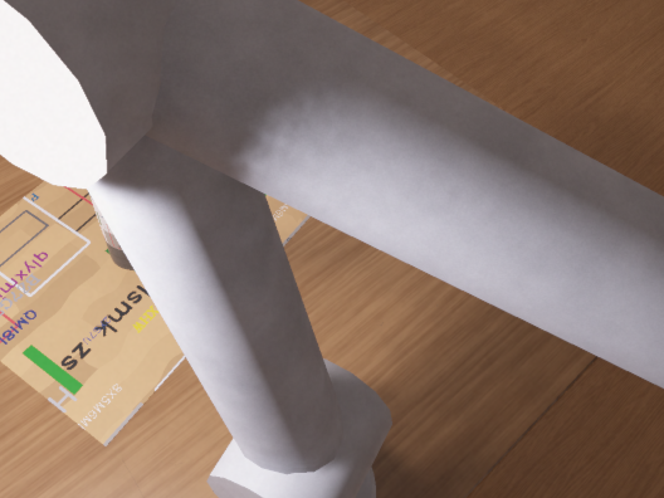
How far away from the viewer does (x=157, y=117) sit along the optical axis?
0.27 meters

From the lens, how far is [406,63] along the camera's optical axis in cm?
29.0

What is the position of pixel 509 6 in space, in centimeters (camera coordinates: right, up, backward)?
(55.5, 75.5, -217.0)

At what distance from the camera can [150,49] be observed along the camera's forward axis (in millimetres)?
246

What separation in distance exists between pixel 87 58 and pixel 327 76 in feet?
0.29

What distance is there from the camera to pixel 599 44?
208.6 centimetres

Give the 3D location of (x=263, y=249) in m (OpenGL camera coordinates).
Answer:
(-0.036, 0.000, -0.369)

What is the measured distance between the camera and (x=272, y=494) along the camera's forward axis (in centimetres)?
49.8

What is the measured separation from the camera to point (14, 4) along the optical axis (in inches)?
8.27

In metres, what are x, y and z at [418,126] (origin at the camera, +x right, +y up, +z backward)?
(0.033, 0.048, -0.272)

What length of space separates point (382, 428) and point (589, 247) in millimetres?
316

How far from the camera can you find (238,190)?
335 millimetres

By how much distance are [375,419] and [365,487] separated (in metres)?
0.12

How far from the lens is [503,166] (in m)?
0.28

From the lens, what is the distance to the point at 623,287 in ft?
0.97
